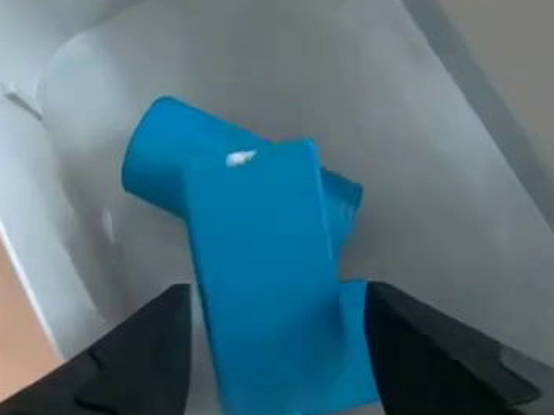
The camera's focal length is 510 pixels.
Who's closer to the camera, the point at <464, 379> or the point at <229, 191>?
I'd say the point at <464, 379>.

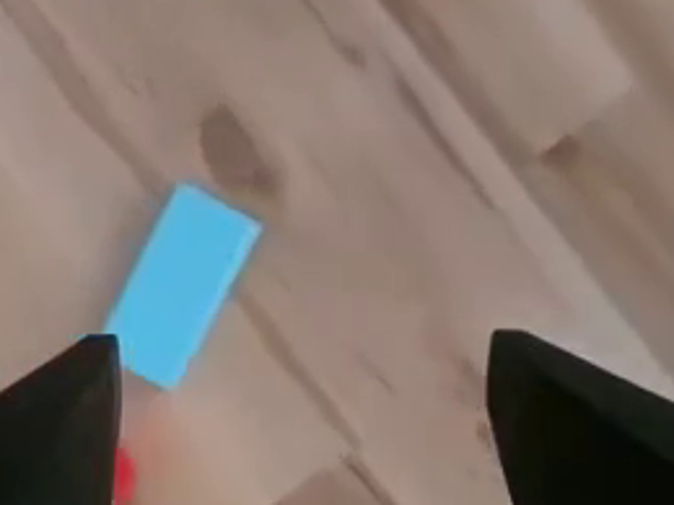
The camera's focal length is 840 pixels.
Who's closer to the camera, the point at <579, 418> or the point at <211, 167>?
I'd say the point at <579, 418>.

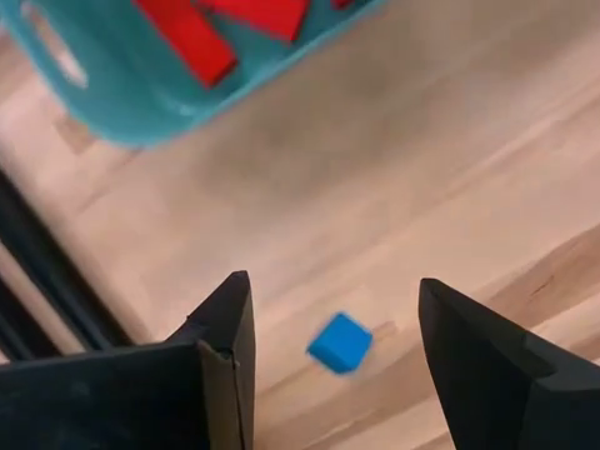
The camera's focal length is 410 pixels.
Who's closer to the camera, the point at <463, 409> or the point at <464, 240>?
I'd say the point at <463, 409>.

